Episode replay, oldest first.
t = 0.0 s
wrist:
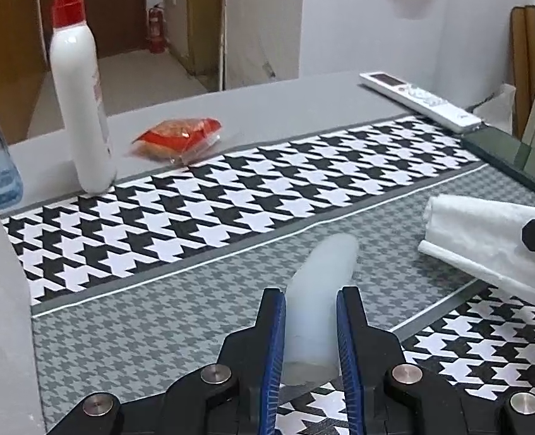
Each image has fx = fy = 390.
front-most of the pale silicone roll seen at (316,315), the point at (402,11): the pale silicone roll seen at (316,315)
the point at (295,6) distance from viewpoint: 49.5 inches
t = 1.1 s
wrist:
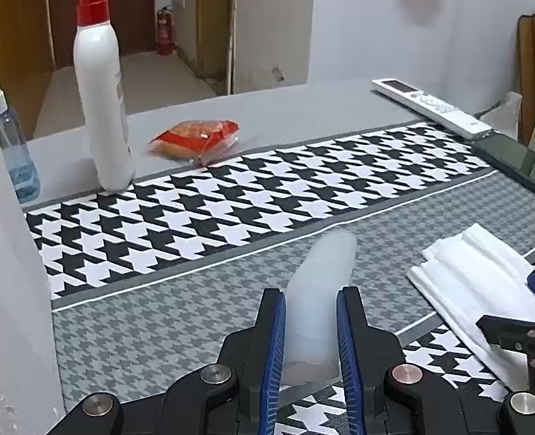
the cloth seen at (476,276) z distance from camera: 10.0 inches
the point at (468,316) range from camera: 9.0 inches
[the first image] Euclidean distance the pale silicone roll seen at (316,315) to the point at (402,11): 63.9 inches
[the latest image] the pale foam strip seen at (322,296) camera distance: 5.0 inches
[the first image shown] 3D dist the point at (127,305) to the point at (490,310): 9.4 inches
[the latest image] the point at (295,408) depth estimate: 7.4 inches
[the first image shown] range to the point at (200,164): 14.4 inches
